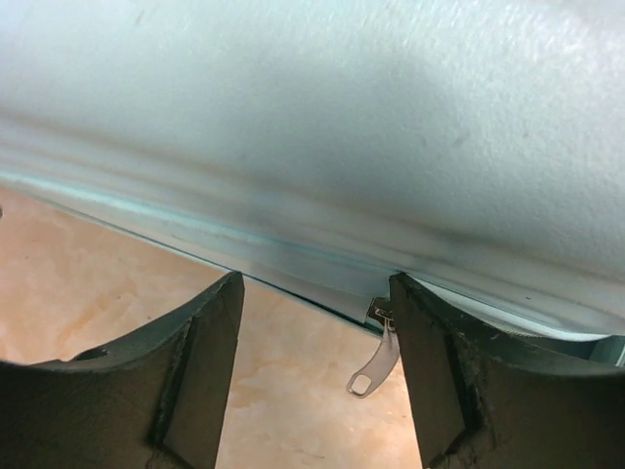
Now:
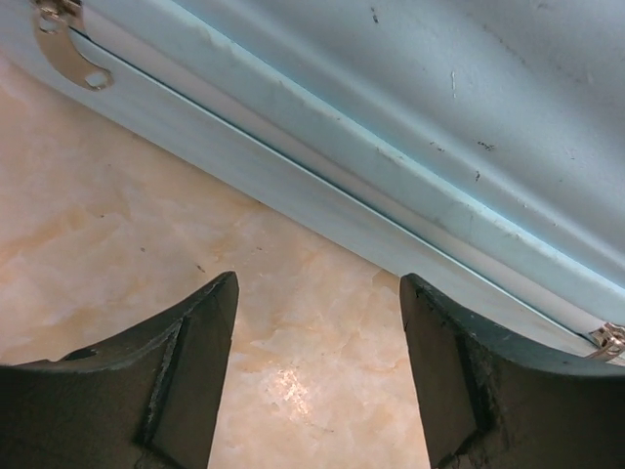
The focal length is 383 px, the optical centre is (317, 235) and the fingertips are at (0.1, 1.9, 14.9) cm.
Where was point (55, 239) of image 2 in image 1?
[92, 320]
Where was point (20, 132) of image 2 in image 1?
[64, 249]
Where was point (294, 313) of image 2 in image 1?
[273, 351]
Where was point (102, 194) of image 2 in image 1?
[117, 281]
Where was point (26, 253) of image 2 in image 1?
[76, 333]
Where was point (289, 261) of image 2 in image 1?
[262, 307]
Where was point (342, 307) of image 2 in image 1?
[316, 340]
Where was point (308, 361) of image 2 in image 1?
[291, 393]
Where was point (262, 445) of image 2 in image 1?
out of view
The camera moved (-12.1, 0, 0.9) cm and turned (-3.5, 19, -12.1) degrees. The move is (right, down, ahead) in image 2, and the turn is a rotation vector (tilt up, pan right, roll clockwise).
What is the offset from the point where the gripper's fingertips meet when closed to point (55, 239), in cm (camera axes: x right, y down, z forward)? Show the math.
Match in image 1: (92, 320)
Lens distortion: small
With the camera's turn undone = (92, 320) rotated by (3.5, -19, 12.1) degrees = (-143, 239)
Disparity in x = -143 - 55 = -198 px
Pixels from centre = -143 - 317 = -460 px
Depth = (focal length × move right - pixels from centre × move ahead) / disparity = (383 × (-12.1) - (-460) × 0.9) / (-198) = (-4634.3 - (-414)) / (-198) = -4220.3 / (-198) = 21.3 cm
Right of the camera ≈ -14.8 cm
Down from the camera ≈ 0.3 cm
From the fingertips = (right, down, depth) - fingertips = (-14.8, 0.3, 21.3) - (0.1, 1.9, 14.9) = (-14.9, -1.6, 6.4) cm
Would the fingertips close on that exact spot? no
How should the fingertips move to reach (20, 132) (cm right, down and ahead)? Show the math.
Match in image 1: (64, 249)
Lens distortion: small
With the camera's turn undone = (64, 249) rotated by (3.5, -19, 12.1) degrees = (-175, 136)
Disparity in x = -175 - 20 = -195 px
Pixels from centre = -175 - 317 = -492 px
Depth = (focal length × move right - pixels from centre × move ahead) / disparity = (383 × (-12.1) - (-492) × 0.9) / (-195) = (-4634.3 - (-442.8)) / (-195) = -4191.5 / (-195) = 21.5 cm
Right of the camera ≈ -17.0 cm
Down from the camera ≈ -5.9 cm
From the fingertips = (right, down, depth) - fingertips = (-17.0, -5.9, 21.5) - (0.1, 1.9, 14.9) = (-17.1, -7.8, 6.6) cm
Would the fingertips close on that exact spot? no
